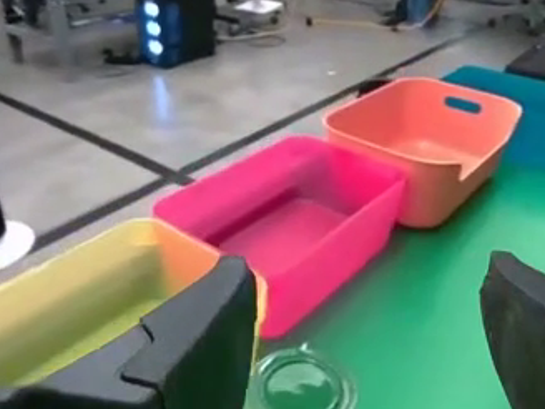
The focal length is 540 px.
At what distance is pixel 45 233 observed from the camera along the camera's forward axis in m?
2.005

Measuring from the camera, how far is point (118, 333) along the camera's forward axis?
15.19 inches

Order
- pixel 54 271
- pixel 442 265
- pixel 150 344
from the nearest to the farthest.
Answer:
pixel 150 344
pixel 54 271
pixel 442 265

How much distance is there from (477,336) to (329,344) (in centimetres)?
10.7

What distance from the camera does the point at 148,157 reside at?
2518 mm

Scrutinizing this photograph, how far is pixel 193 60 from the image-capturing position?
12.262 feet

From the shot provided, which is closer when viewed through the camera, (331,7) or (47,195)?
(47,195)

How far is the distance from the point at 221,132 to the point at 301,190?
2.270 m

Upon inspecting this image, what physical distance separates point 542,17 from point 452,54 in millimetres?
1290

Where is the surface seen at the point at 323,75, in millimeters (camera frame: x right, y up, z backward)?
(339, 851, -3516)

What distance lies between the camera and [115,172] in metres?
2.411

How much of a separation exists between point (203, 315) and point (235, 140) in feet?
8.639

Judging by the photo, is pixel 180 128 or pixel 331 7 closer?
pixel 180 128

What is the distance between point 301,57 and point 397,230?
11.631ft

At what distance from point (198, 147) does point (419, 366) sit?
2329 millimetres

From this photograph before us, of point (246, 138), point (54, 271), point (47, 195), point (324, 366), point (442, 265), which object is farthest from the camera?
point (246, 138)

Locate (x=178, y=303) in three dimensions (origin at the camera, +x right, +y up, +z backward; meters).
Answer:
(-0.014, -0.015, -0.083)

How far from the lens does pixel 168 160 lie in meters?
2.505

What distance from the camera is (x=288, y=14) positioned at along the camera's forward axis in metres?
4.937

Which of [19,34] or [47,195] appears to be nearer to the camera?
[47,195]

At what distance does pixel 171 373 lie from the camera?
6.3 cm

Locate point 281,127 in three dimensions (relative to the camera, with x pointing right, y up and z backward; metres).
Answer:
(0.053, 0.408, -2.834)

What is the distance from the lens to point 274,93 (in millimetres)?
3243
